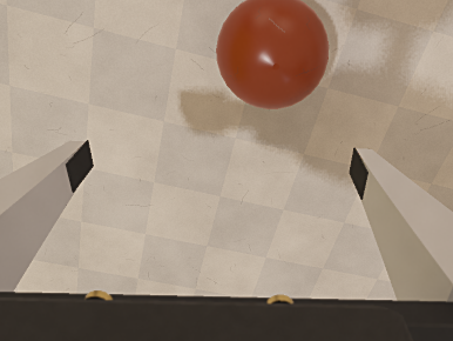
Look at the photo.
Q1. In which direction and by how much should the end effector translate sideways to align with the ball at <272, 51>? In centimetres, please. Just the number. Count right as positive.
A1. +2.1

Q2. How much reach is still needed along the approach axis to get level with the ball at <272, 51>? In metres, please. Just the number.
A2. 0.031

